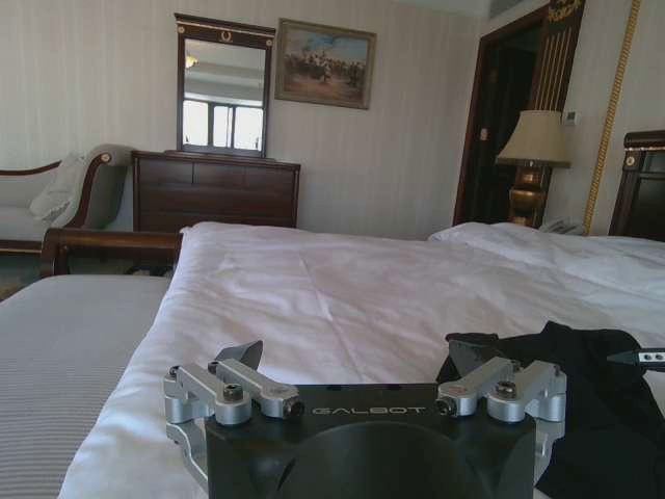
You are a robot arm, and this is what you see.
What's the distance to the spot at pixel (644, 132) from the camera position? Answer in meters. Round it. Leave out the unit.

1.97

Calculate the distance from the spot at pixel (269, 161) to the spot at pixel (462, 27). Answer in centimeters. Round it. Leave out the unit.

208

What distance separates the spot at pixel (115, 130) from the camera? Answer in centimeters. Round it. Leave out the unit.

307

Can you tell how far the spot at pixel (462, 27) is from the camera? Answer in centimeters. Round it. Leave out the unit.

346

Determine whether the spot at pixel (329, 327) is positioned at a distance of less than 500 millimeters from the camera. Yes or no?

No.

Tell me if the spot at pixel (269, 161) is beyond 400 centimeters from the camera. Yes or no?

No.

